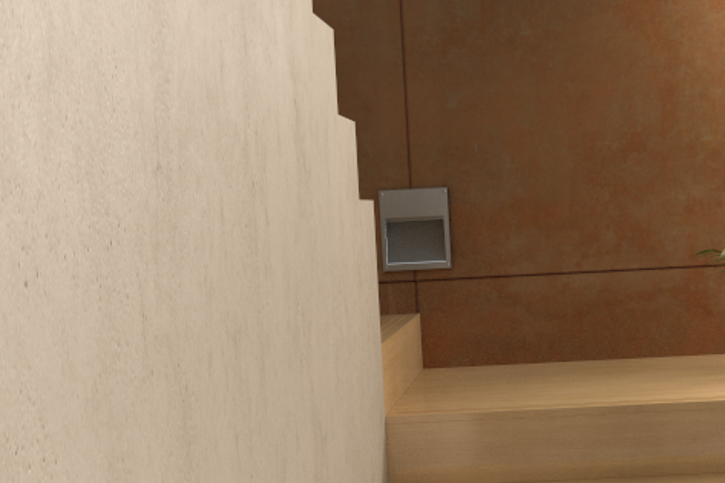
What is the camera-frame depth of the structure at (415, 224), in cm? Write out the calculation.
Edges: (416, 188), (416, 270)
Physical size parallel to the image plane ≈ 26.5 cm
Size in the image = 270 − 188 = 82 px
Focal length ≈ 1360 px
Depth = focal length × physical size / size in the image = 1360 × 26.5 / 82 = 439.5 cm
